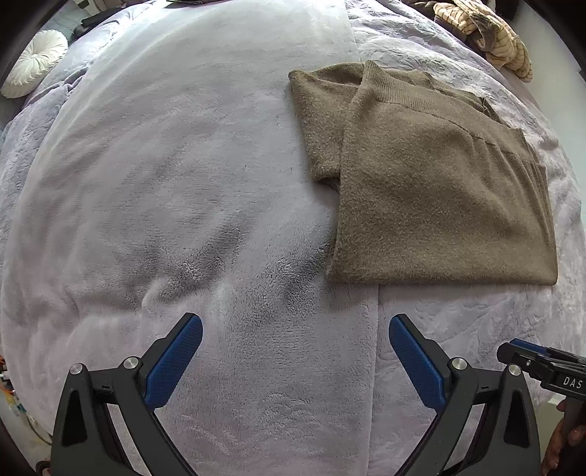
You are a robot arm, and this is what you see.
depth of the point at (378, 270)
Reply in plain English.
Estimated at 16.6cm.

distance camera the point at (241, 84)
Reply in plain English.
It's roughly 19.3cm from the lens.

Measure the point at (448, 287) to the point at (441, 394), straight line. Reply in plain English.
Best guess: 14.7cm.

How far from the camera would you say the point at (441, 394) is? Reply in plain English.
The point at (441, 394) sits about 5.2cm away.

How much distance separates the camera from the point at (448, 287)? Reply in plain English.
16.8cm, roughly.

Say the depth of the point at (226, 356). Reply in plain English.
Depth: 14.7cm.

